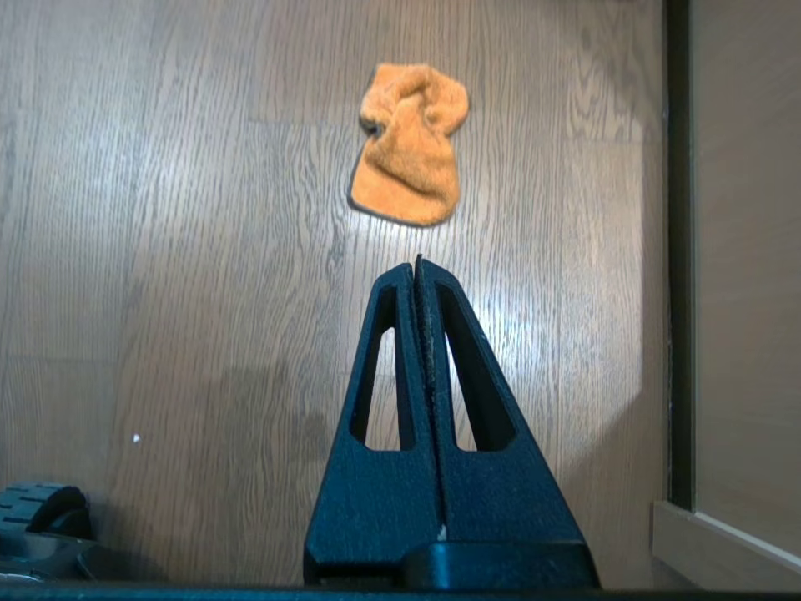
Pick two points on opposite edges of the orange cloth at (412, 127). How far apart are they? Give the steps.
Real span: about 19.2 cm
Endpoints: (401, 221), (420, 65)
Span in the image = sqrt((420 - 401)^2 + (221 - 65)^2) = 157 px
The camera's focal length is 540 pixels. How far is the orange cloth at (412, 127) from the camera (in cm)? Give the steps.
Distance = focal length * real span / span in the image = 540 * 19.2 / 157 = 66.0 cm
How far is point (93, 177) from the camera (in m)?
0.638
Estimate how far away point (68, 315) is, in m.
0.619
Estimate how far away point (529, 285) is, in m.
0.627
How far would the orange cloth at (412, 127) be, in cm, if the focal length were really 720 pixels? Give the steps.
Distance = focal length * real span / span in the image = 720 * 19.2 / 157 = 88.1 cm
